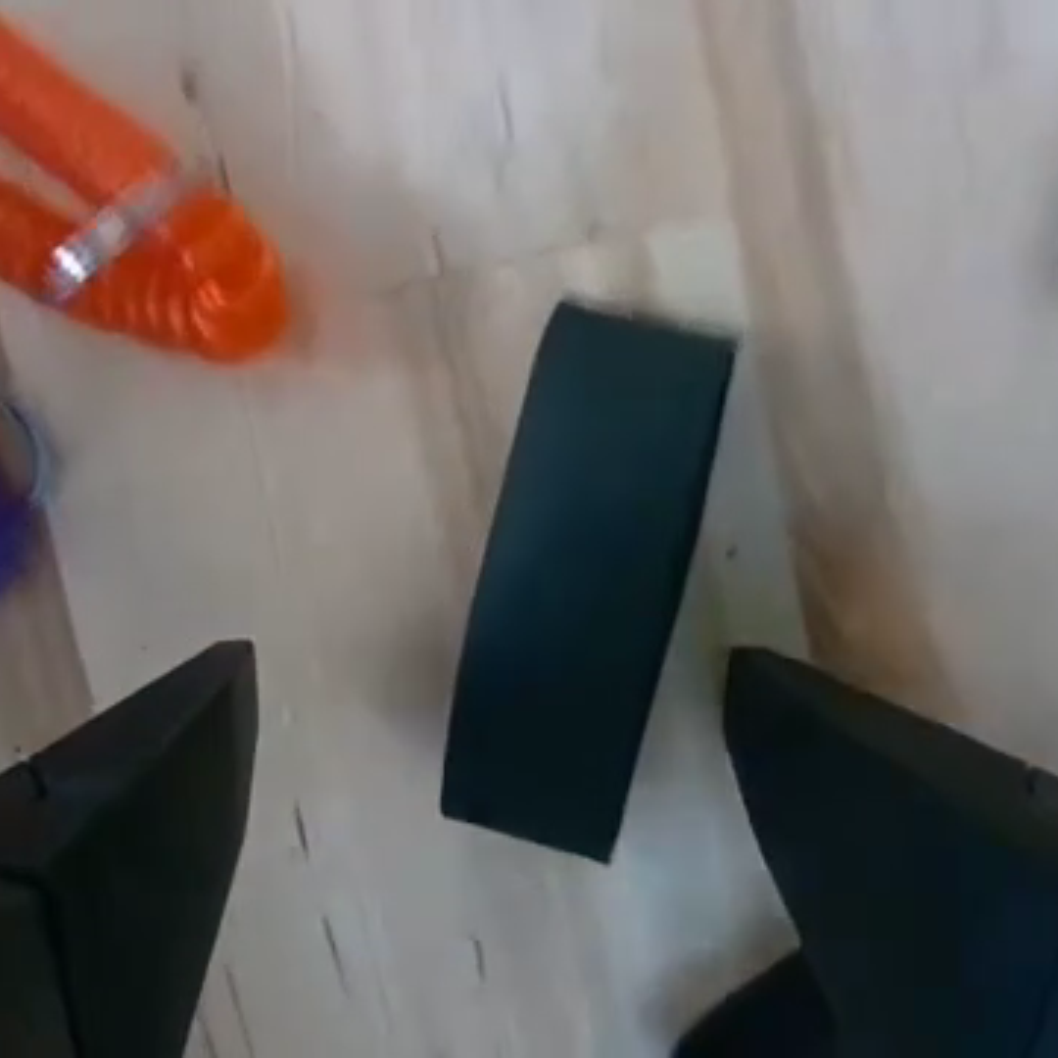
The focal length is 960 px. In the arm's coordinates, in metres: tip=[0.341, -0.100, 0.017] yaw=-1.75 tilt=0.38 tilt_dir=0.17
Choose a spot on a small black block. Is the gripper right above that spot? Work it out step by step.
Small black block: at (589, 577)
Spot straight below the gripper: (490, 702)
Error right in the image ≈ 0.011 m
Error up in the image ≈ 0.014 m
Image right, in the arm's axes = (cos(yaw), sin(yaw)) = (cos(-1.75), sin(-1.75)) = (-0.178, -0.984)
Image up, in the arm's axes = (-sin(yaw), cos(yaw)) = (0.984, -0.178)
Move = error right × image right + error up × image up = 0.011 × (-0.178, -0.984) + 0.014 × (0.984, -0.178) = (0.012, -0.013) m
Target = tip + move = (0.341, -0.100) + (0.012, -0.013) = (0.353, -0.113) m
Length of the move = √(0.012² + (-0.013)²) = 0.018 m
Lined up (within 0.02 m)? 0.018 < 0.02, so yes
